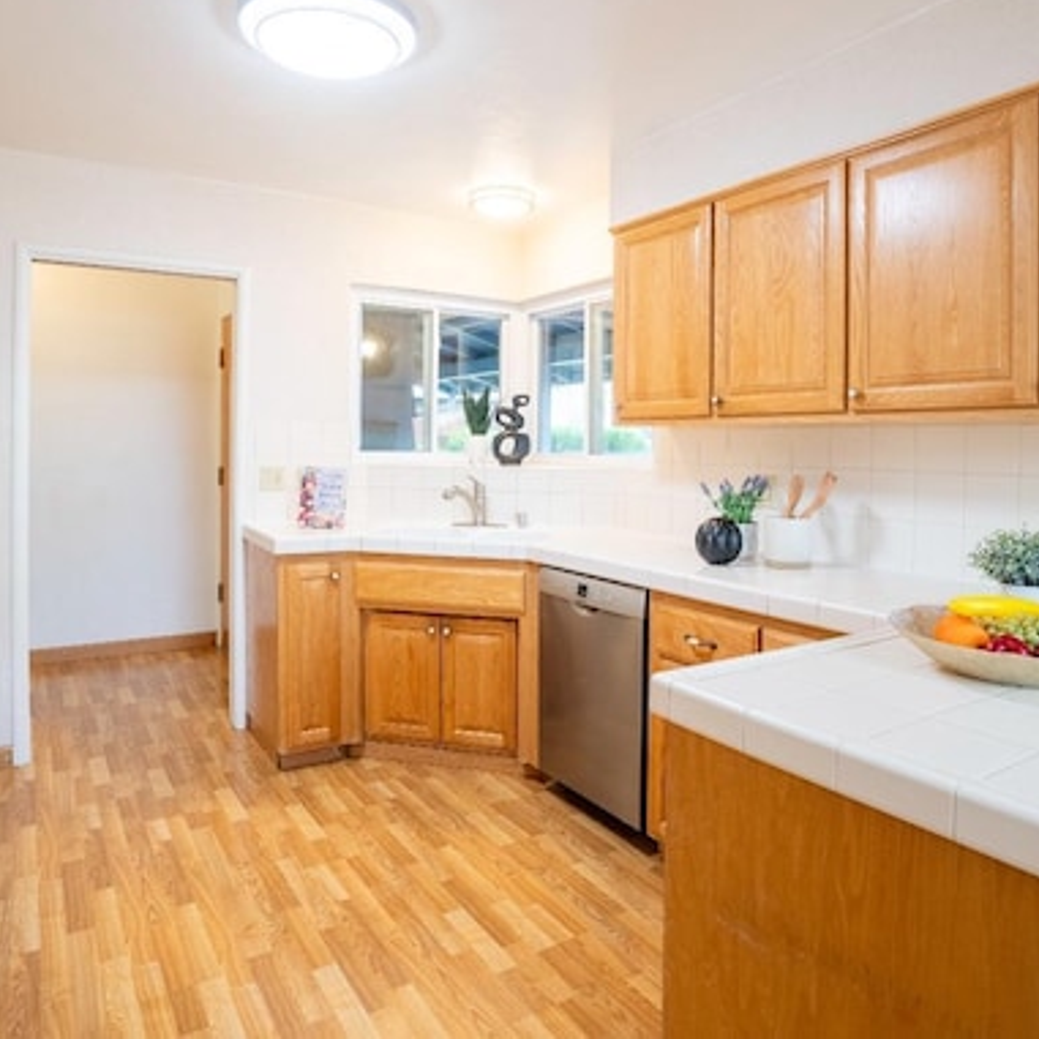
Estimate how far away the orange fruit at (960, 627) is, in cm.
123.0
